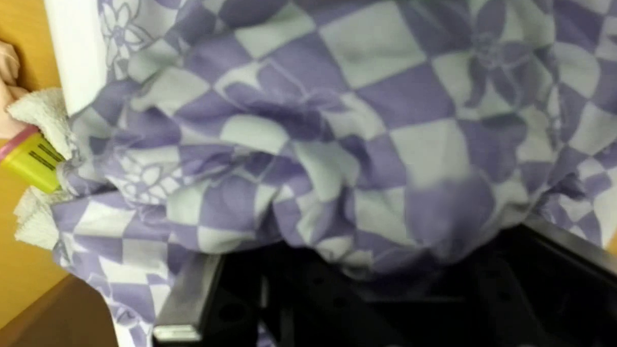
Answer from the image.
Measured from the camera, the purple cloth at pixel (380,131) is 9.2 cm away.
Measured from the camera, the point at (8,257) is 49.1 cm away.
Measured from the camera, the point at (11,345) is 31.8 cm away.
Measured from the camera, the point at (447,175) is 9.2 cm away.
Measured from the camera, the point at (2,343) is 35.1 cm away.
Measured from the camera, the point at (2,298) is 53.3 cm away.
